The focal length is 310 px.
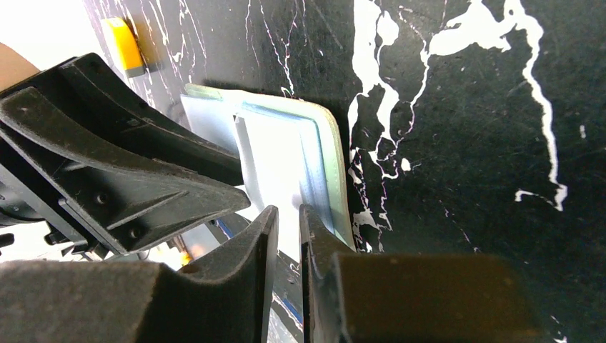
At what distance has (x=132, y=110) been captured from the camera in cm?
18.4

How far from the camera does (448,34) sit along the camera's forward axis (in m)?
0.077

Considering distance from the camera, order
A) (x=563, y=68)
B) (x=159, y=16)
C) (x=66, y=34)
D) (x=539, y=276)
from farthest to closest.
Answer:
(x=66, y=34) > (x=159, y=16) > (x=539, y=276) > (x=563, y=68)

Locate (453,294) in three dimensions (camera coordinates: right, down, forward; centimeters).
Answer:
(1.5, 1.2, 3.2)

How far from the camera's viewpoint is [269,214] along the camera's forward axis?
13.4 cm

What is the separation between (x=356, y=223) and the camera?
0.143 meters

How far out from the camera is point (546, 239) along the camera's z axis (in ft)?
0.259

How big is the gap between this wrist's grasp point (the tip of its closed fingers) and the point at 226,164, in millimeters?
68

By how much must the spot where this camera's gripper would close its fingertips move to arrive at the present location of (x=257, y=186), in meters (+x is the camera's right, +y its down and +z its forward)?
(-0.019, -0.011, 0.034)

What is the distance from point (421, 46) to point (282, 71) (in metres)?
0.070

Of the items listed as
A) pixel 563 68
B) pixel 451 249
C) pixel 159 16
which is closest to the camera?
pixel 563 68

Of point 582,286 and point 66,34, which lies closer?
point 582,286

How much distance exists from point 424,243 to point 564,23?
0.255ft

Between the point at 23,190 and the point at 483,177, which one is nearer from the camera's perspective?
the point at 483,177

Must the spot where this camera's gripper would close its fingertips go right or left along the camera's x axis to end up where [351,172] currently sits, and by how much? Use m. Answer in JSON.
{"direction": "right", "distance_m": 0.028}

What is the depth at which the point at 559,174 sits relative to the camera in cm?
7.1

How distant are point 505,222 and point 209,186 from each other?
14.0 cm

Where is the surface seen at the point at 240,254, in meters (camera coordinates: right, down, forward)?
(-0.018, 0.022, 0.086)

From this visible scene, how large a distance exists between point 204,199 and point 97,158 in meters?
0.057

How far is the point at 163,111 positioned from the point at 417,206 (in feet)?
1.077

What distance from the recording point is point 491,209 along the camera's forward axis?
3.45 inches

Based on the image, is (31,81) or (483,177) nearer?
(483,177)

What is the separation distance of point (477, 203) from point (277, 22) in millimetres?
101

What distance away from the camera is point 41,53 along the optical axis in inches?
19.83

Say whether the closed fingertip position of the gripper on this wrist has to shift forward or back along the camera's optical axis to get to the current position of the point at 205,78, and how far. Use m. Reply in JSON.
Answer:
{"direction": "forward", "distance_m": 0.063}

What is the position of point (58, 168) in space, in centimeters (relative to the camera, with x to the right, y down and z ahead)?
(-12.1, -0.3, 15.1)

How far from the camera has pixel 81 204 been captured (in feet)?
0.523
